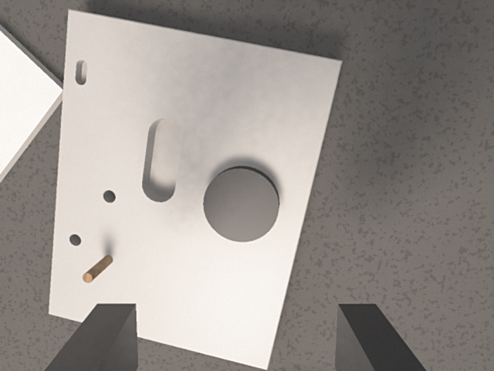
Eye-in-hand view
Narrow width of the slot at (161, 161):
1.5 cm
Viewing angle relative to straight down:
15°
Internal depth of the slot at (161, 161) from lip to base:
0.9 cm
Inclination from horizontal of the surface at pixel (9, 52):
0°
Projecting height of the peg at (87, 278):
1.8 cm
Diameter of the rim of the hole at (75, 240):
0.6 cm
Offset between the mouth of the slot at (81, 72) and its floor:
0.4 cm
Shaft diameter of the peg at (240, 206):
3.1 cm
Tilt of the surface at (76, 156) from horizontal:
0°
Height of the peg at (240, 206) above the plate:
0.6 cm
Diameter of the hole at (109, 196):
0.6 cm
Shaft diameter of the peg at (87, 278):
0.4 cm
